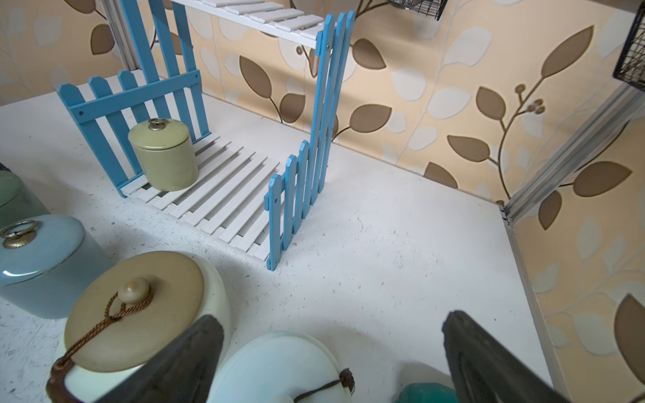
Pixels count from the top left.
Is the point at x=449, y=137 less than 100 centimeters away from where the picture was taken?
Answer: Yep.
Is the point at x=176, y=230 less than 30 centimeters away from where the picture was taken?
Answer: Nope.
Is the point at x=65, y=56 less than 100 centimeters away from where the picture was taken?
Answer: Yep.
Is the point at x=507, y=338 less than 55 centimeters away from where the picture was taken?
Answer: Yep.
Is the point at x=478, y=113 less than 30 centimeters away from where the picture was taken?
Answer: Nope.
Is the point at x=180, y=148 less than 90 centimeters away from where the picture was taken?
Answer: Yep.
